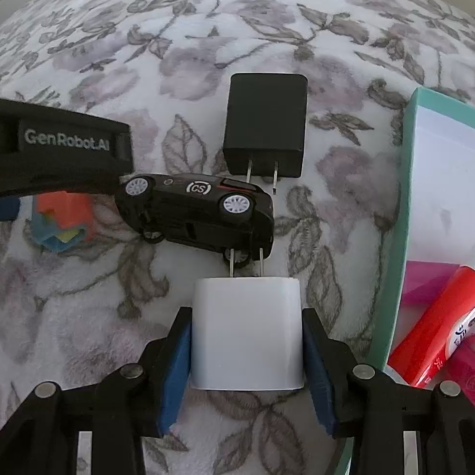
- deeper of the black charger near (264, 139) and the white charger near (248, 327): black charger
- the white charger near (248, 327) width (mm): 40
